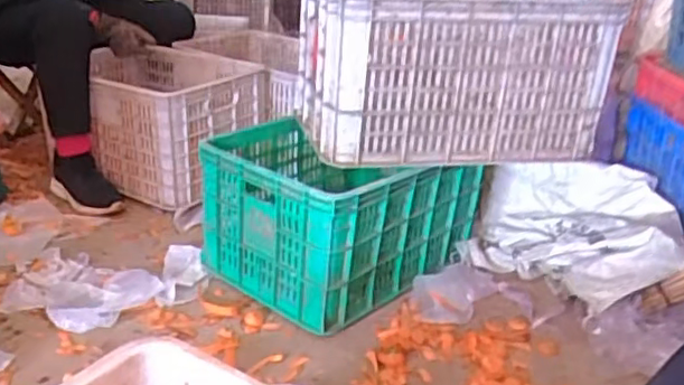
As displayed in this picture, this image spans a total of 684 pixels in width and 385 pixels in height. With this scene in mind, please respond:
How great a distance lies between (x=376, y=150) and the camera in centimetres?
117.2

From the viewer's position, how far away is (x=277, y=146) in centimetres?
138.1

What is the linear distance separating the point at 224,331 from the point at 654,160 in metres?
0.989

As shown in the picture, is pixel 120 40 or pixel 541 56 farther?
pixel 120 40

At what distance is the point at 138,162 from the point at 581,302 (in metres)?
0.965

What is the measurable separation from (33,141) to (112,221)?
0.587 metres

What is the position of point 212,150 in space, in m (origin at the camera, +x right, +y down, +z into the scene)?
(-0.232, -0.075, 1.205)

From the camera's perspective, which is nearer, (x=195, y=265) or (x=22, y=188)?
(x=195, y=265)

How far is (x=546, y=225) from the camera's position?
1.426 m

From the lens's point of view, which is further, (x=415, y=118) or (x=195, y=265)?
(x=195, y=265)

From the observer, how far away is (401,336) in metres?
1.145

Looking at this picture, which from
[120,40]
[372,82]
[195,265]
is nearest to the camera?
[372,82]

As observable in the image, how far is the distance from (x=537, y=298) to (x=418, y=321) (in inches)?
9.50

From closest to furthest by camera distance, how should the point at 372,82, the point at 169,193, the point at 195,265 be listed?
the point at 372,82 < the point at 195,265 < the point at 169,193

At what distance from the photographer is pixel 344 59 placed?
3.563 ft

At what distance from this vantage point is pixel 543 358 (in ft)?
3.749

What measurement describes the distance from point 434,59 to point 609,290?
1.602 ft

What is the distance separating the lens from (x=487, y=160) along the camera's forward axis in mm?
1228

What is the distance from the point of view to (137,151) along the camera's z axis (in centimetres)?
152.0

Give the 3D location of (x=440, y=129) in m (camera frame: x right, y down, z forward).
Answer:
(0.165, -0.107, 1.179)

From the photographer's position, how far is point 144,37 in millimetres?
1682

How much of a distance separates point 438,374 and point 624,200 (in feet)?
2.025

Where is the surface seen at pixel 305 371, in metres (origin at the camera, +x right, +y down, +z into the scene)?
(-0.058, 0.276, 1.052)
